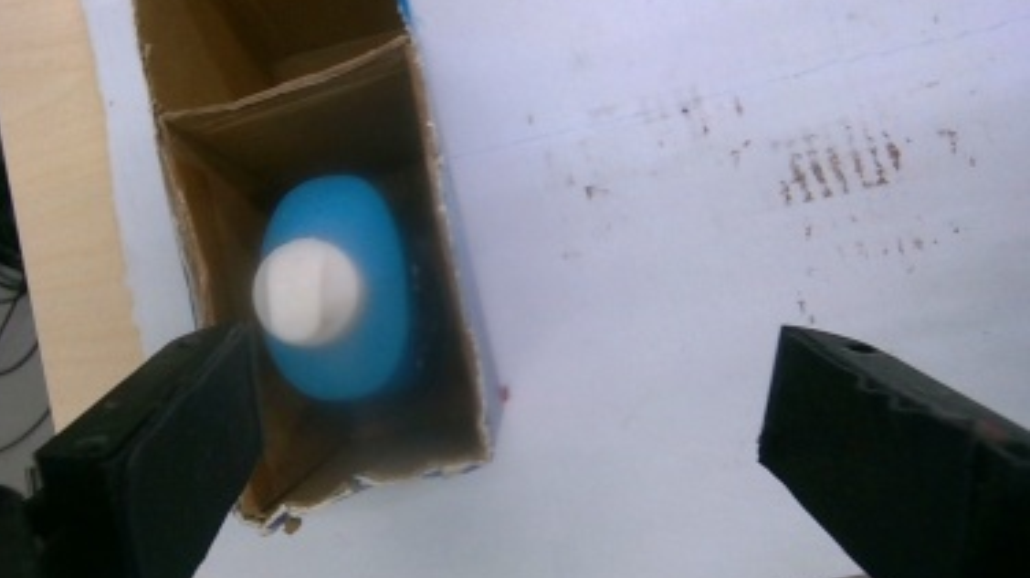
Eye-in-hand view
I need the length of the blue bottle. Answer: I make the blue bottle about 8.4cm.
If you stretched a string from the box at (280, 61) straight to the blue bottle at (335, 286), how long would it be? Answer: About 25.7cm apart.
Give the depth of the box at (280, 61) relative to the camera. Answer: The depth is 37.5cm.
